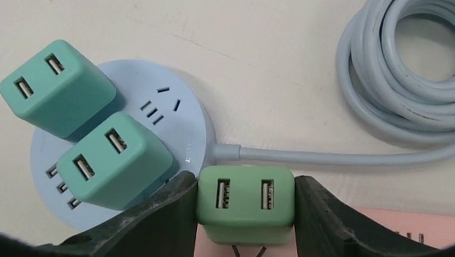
Prompt: How wide must the gripper open to fit around the green two-port USB charger plug near [246, 195]?
Response: 3.8 cm.

Prompt: Which of these is closer to the viewer: the hub near [182, 111] or the light-blue coil near [438, 53]?
Response: The hub.

